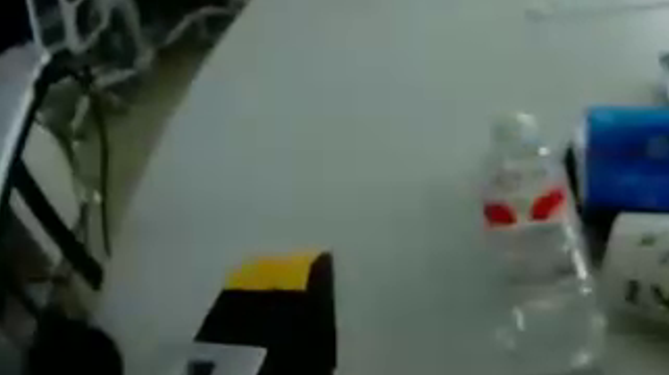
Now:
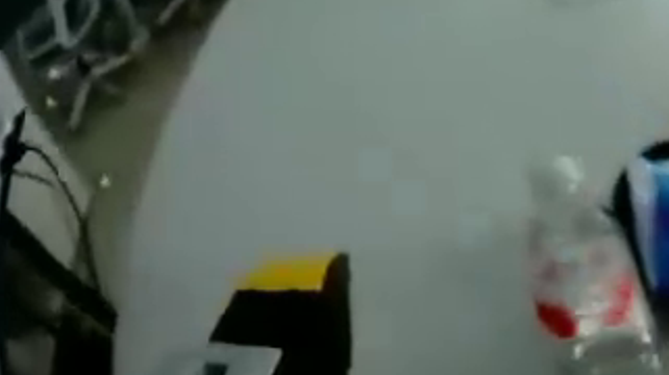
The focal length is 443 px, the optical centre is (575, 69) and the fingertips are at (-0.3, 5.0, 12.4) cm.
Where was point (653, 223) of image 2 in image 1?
[586, 156]
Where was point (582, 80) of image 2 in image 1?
[551, 74]
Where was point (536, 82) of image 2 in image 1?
[511, 75]
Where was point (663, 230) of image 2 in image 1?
[594, 158]
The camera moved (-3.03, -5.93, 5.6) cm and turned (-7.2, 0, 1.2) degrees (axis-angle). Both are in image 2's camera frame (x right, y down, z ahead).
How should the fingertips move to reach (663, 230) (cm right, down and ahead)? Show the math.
In image 1: (594, 158)
Lens distortion: too large to triangulate
Estimated depth ≈ 20.8 cm
Right of the camera ≈ 4.4 cm
Down from the camera ≈ 8.0 cm
Offset = (right, down, depth) - fingertips = (4.4, 8.0, 20.8) - (-0.3, 5.0, 12.4) = (4.7, 3.0, 8.4) cm
Would closing now pinch that exact spot? no
